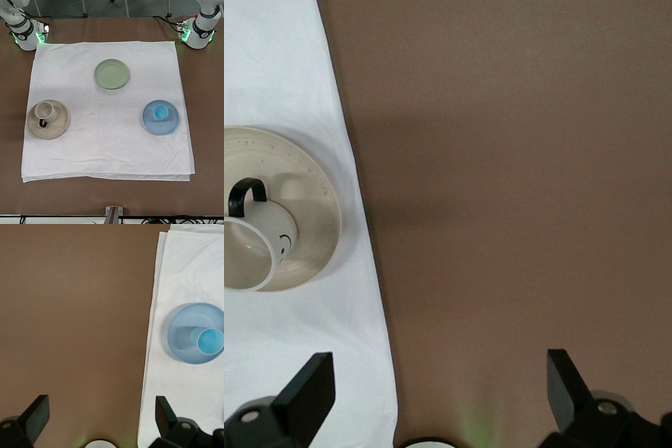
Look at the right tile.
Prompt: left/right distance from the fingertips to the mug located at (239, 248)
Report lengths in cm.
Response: left: 29.5 centimeters

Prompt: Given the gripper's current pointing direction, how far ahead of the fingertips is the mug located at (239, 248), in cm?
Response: 33.0 centimeters

